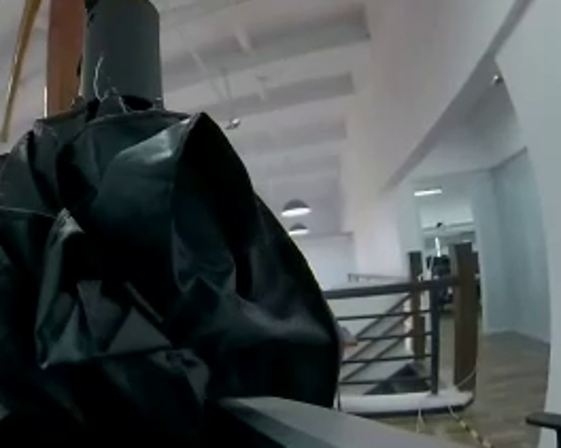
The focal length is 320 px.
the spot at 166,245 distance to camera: 7.7 cm.
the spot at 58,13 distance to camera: 17.3 cm.
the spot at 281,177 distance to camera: 531.2 cm.
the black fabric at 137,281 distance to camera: 7.7 cm.
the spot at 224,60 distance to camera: 330.2 cm.
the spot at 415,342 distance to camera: 326.3 cm.
